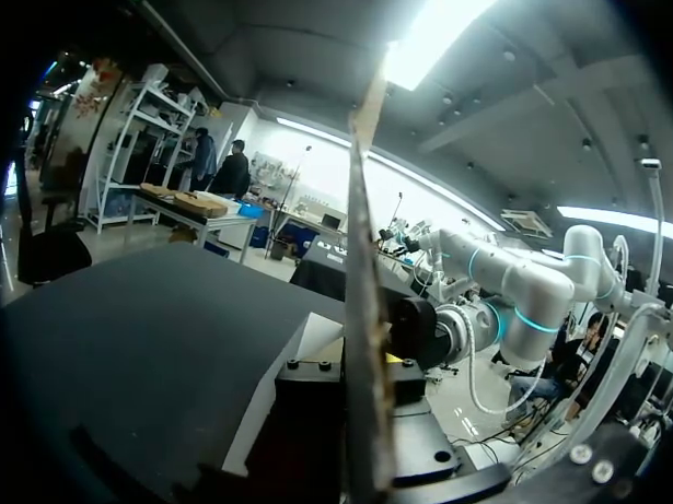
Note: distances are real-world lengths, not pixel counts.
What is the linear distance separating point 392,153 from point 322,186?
1571 millimetres

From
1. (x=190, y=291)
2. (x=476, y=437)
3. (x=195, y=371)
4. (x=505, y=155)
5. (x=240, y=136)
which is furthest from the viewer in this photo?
(x=240, y=136)

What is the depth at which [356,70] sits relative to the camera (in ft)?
8.715

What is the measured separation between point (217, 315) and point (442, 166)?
4.931m

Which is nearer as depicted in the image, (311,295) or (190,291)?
(190,291)

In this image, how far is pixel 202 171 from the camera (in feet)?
7.978

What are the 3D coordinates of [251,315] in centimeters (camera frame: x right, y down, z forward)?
(-17.9, 13.1, 44.5)

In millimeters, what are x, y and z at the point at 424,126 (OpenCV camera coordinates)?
(1580, -2351, 3584)

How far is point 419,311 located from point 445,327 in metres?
0.063

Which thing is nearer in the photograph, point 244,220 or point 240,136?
point 244,220

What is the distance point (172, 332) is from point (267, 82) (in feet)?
16.381

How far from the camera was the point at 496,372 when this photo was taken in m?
2.221

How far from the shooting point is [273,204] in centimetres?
434.5

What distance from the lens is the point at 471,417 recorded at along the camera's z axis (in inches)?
50.12

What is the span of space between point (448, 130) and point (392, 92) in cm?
107.4

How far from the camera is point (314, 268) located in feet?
3.753

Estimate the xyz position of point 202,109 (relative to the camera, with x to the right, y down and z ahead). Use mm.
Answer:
(-2085, -2198, 2604)

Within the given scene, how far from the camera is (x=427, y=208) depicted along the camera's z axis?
191.00 inches

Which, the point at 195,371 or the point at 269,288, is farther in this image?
the point at 269,288

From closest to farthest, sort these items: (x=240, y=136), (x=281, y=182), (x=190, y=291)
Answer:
(x=190, y=291)
(x=240, y=136)
(x=281, y=182)

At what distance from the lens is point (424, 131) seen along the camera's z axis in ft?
11.980

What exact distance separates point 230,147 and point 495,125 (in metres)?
4.456

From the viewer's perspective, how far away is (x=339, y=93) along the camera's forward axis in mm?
3522
